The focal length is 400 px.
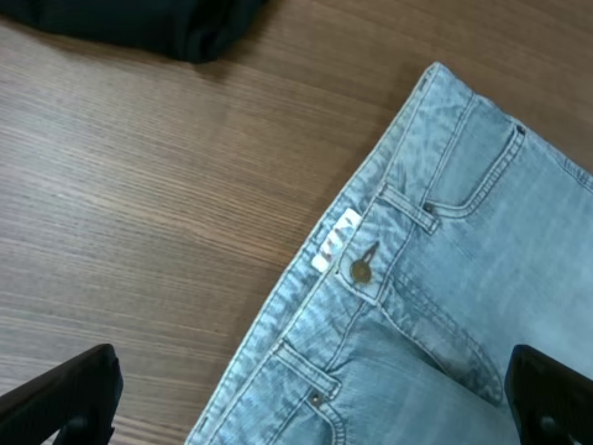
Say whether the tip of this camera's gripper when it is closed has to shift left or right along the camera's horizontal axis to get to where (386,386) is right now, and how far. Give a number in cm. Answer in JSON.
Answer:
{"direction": "right", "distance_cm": 6.1}

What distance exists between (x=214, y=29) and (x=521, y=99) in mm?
261

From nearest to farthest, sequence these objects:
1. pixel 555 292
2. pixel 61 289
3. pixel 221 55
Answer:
pixel 61 289, pixel 221 55, pixel 555 292

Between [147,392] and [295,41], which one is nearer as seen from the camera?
[147,392]

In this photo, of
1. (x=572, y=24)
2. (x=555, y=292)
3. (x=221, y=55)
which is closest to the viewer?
(x=221, y=55)

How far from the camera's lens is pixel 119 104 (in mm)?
280

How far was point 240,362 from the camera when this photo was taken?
0.275 m

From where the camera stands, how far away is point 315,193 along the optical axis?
11.76 inches

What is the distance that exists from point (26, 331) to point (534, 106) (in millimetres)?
423

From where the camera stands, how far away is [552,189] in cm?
33.6

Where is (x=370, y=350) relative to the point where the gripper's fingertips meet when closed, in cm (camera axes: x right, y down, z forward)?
(5.0, 5.9, 19.4)

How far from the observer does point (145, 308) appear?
0.892ft

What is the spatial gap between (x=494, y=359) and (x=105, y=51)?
371 mm

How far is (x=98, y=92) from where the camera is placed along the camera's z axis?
27.8 centimetres

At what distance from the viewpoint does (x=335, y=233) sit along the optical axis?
0.968 ft

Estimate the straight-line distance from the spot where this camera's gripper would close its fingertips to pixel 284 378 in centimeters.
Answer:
19.6

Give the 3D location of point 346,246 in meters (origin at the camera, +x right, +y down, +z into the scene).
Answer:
(0.037, 0.018, 0.294)

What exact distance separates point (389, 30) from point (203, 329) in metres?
0.271

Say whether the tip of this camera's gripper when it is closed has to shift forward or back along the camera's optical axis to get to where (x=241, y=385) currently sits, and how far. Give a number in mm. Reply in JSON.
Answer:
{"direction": "forward", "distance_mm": 178}

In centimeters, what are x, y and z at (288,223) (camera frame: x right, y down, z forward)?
(-0.5, 0.0, 29.4)

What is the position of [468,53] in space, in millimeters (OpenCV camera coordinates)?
(146, -143, 332)

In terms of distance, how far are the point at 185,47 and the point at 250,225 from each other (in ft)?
0.409

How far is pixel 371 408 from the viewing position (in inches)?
11.23

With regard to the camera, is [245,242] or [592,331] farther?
[592,331]

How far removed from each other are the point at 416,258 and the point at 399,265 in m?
0.016

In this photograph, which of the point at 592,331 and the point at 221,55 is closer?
the point at 221,55

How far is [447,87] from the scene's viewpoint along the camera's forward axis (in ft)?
1.046
